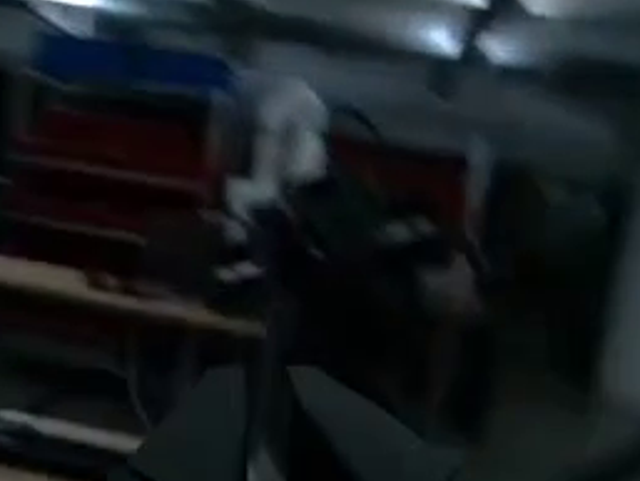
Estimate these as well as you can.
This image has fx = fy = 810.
Can you tell how far the spot at pixel [613, 467] is from the camera? In m, please. 0.76 m
Distance of the spot at pixel [11, 76] from the lens? In m, please. 4.32 m
How far does the spot at pixel [613, 163] lie from the point of view of this shot? In m, please. 4.43 m
camera to the spot at pixel [424, 1] distance pls
In m, please. 4.55 m
Determine the distance from the spot at pixel [613, 467] to the spot at pixel [546, 362]. In m, please. 3.81 m
The spot at pixel [38, 51] is how far from the camera? In m, please. 4.29 m
